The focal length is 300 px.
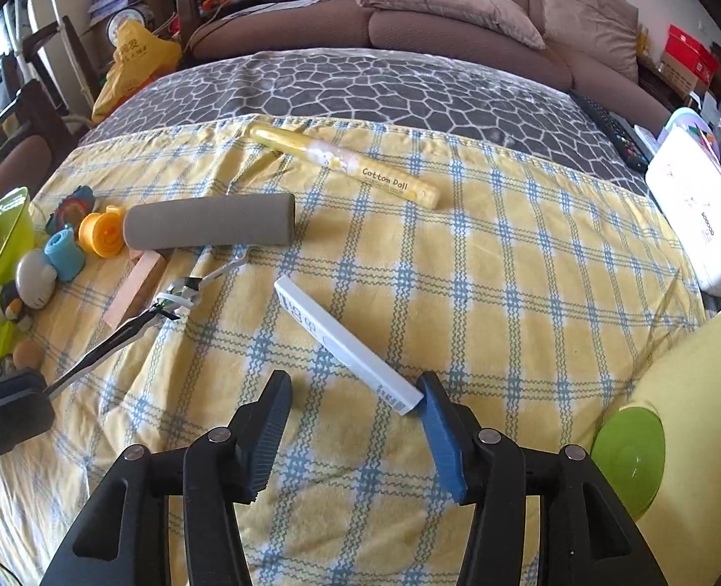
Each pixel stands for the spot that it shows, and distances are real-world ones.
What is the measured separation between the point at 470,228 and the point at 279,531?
18.1 cm

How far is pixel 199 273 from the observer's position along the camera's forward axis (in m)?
0.14

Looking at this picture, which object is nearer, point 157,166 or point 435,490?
point 435,490

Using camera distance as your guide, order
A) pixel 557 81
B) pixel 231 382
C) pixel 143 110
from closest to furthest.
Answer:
pixel 231 382 → pixel 143 110 → pixel 557 81

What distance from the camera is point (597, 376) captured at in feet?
0.40

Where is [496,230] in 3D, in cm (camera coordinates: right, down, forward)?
(8.2, -3.8, 16.7)

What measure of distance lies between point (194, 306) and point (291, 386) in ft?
0.21

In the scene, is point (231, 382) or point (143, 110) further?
point (143, 110)

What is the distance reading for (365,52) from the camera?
1.082 feet

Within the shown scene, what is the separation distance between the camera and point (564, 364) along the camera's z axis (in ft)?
0.41

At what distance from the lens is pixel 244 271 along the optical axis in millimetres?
149

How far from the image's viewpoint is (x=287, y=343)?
5.19 inches

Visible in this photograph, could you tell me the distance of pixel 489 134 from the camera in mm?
225

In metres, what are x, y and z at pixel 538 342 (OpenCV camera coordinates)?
(0.090, 0.024, 0.132)

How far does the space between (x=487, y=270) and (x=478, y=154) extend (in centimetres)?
10.8

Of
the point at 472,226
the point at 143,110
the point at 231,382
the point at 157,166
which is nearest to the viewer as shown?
the point at 231,382

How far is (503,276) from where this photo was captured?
0.15m

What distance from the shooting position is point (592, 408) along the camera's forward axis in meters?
0.11

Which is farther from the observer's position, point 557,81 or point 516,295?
point 557,81

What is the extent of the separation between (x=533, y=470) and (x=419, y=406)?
2.10 inches

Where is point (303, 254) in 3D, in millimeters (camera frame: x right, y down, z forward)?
(-29, -20, 156)

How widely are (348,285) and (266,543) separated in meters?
0.12

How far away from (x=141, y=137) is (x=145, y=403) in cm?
29.1
